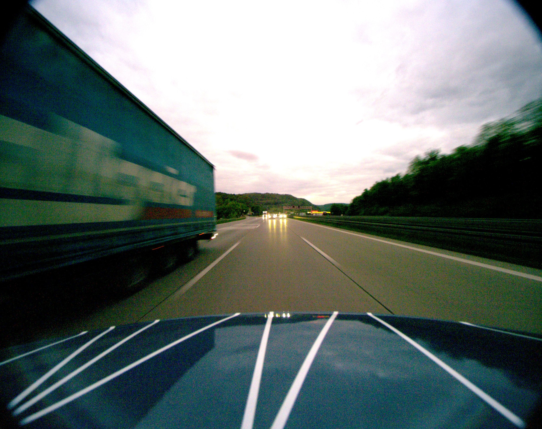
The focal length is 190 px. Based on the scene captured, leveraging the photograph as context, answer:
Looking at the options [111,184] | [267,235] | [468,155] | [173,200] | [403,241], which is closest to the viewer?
[111,184]

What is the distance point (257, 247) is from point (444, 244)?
27.8 ft

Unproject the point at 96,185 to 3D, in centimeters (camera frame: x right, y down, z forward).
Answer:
(-281, -50, 305)

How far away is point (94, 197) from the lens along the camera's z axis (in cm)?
299

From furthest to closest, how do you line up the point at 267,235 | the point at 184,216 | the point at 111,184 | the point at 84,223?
the point at 267,235 > the point at 184,216 > the point at 111,184 > the point at 84,223

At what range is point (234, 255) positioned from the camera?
7.86 metres

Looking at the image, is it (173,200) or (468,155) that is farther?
(468,155)

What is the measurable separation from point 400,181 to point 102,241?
7803 centimetres

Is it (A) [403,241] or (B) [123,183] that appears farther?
(A) [403,241]

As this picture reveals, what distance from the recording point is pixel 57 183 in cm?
247

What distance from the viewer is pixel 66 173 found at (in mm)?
2617

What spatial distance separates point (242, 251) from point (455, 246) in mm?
8785

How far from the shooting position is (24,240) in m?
2.12

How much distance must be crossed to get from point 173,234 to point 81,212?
103 inches

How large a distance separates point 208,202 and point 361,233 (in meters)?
11.0

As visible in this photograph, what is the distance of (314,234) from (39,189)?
13803 mm

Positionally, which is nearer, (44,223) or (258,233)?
(44,223)

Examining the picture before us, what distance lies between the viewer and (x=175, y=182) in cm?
554

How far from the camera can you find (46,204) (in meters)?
2.35

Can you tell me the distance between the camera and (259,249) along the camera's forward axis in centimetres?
908

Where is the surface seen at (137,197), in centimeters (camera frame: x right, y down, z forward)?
(-280, -40, 397)

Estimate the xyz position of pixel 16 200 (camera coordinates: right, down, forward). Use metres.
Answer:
(-2.77, -0.17, 2.06)

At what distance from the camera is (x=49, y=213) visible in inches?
94.2
